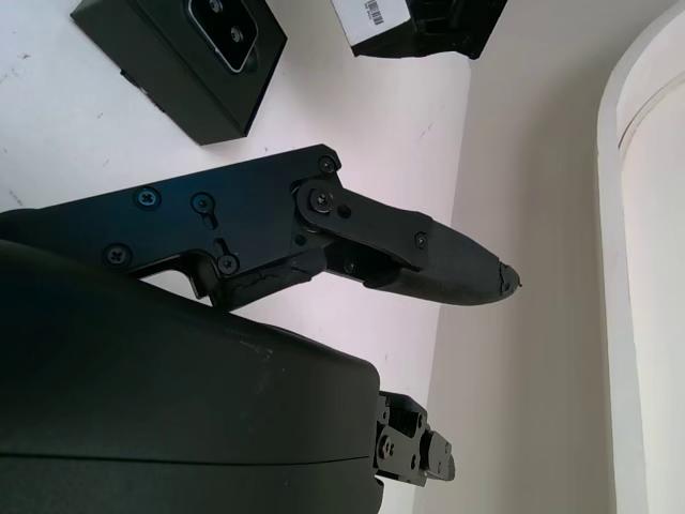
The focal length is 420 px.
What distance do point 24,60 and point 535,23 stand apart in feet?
3.402

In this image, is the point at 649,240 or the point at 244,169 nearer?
the point at 244,169

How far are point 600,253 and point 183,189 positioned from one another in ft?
1.933

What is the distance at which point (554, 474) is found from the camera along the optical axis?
0.538 m

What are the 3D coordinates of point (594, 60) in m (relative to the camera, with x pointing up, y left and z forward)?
(0.391, -0.482, 0.826)

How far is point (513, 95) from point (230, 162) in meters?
0.774

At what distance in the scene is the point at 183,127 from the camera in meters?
0.245

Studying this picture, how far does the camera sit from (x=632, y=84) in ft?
2.253

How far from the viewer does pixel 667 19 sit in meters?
0.692

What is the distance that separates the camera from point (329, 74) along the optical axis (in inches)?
16.34

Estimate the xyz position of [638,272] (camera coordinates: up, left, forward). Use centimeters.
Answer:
(-2.2, -43.5, 63.1)

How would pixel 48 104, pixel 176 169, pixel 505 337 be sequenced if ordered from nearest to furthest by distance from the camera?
pixel 48 104, pixel 176 169, pixel 505 337

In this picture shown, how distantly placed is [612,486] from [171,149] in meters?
0.525

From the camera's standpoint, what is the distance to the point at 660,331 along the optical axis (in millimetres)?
587

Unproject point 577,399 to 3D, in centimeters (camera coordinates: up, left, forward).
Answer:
(-19.1, -30.4, 56.1)

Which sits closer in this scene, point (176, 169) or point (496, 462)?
point (176, 169)

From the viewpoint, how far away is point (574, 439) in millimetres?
544

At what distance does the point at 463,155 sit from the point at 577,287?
35.5cm

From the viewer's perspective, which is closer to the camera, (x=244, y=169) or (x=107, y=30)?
(x=244, y=169)

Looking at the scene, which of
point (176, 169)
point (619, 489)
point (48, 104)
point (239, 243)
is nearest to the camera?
point (239, 243)

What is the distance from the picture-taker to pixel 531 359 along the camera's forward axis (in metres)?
0.613

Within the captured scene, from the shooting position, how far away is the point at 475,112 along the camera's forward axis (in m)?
0.898

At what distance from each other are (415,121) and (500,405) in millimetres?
439
